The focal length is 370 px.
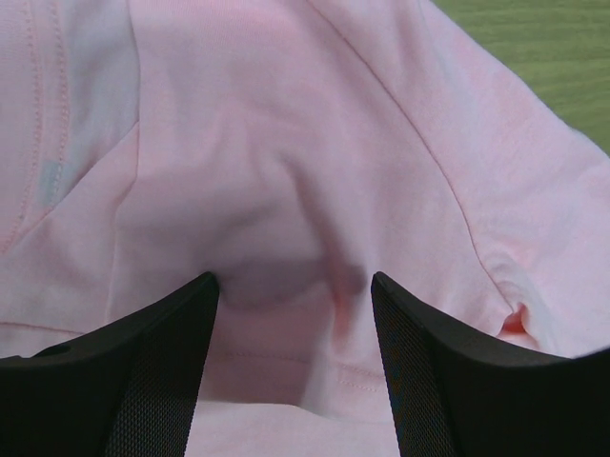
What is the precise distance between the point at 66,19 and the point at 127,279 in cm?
9.0

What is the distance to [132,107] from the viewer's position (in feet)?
0.431

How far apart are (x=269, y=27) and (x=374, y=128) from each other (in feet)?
0.179

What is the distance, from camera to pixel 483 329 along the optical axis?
173 millimetres

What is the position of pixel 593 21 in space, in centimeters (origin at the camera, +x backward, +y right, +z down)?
(-16.7, 12.9, -9.5)

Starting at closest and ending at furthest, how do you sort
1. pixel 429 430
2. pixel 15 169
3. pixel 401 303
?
pixel 429 430, pixel 401 303, pixel 15 169

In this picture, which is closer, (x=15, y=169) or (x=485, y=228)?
(x=15, y=169)

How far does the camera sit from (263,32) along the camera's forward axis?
0.135m

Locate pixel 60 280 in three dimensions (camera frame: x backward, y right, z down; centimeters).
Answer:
(-14.0, -9.3, 1.8)

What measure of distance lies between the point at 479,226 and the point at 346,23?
0.102 metres

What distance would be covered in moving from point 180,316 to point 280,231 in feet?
0.177

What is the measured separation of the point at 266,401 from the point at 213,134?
114 millimetres

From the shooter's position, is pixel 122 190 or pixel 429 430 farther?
pixel 122 190

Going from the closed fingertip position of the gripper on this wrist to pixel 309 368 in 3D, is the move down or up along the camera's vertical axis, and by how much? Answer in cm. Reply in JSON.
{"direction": "down", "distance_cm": 4.1}

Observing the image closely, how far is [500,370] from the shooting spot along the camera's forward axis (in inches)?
1.93

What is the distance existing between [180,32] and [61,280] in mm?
101

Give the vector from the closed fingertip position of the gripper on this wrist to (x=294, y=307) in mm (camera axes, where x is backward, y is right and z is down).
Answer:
(-9, 1, 13)

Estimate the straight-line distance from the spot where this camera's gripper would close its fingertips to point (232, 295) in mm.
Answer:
26

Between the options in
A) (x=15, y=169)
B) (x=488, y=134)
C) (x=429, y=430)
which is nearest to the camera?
(x=429, y=430)

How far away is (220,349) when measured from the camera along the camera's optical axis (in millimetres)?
155

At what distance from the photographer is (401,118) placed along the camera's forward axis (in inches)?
5.97

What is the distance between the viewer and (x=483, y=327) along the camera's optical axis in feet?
0.568

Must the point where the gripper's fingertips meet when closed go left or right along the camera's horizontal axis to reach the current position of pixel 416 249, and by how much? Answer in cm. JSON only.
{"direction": "right", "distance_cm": 5.4}

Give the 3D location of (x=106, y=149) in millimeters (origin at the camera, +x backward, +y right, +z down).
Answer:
(-134, -73, -30)

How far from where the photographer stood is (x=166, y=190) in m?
0.136

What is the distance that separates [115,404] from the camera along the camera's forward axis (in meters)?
0.072
